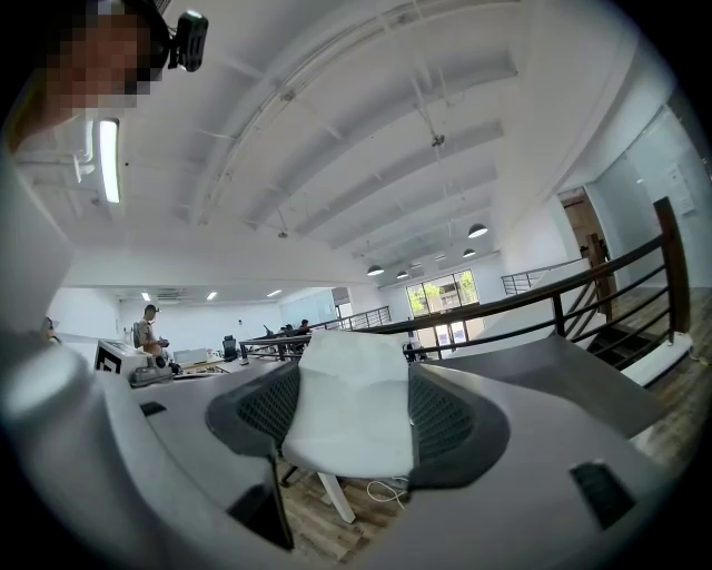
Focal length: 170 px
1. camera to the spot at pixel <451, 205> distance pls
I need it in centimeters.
485 centimeters
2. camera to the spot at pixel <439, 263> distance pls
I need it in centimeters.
704 centimeters
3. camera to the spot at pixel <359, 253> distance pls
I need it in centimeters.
684 centimeters
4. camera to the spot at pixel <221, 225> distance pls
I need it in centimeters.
345 centimeters
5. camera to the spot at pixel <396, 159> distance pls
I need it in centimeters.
318 centimeters
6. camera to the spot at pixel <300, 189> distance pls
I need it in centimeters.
349 centimeters
